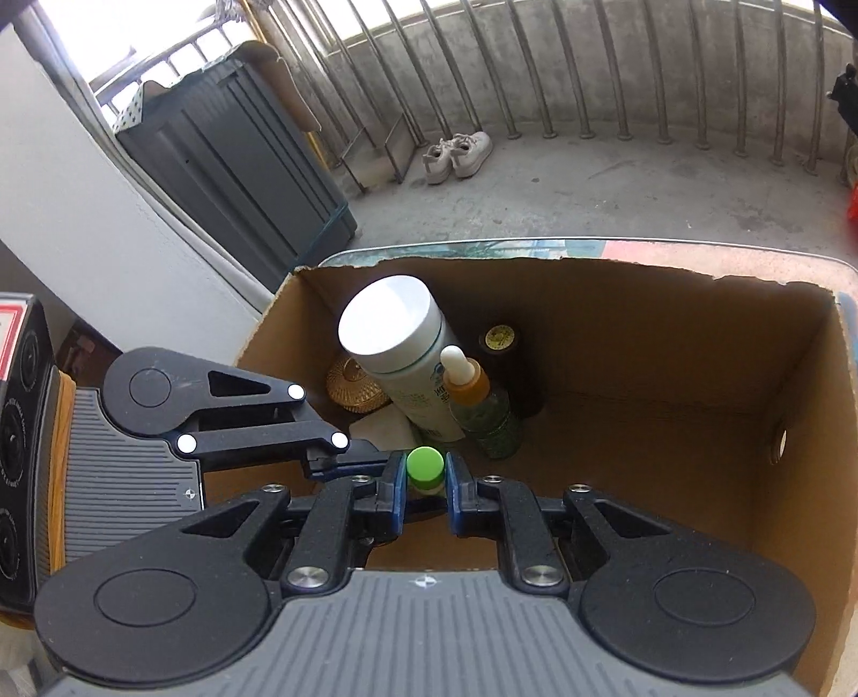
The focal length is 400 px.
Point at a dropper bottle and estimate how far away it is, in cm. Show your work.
Pixel: (478, 402)
Endpoints: (455, 418), (499, 385)
Size in the image = sqrt((499 - 455)**2 + (418 - 385)**2) = 55 px
Real size ~ 2.7 cm
Distance = focal length * real size / size in the image = 400 * 2.7 / 55 = 19.6 cm
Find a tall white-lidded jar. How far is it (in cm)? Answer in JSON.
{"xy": [394, 330], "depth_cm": 17.9}
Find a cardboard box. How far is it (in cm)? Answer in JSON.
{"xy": [677, 380], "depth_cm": 18.6}
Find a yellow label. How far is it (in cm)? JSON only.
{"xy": [498, 337], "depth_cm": 19.0}
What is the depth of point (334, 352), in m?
0.275
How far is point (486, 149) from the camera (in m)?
1.247
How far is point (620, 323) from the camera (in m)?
0.173
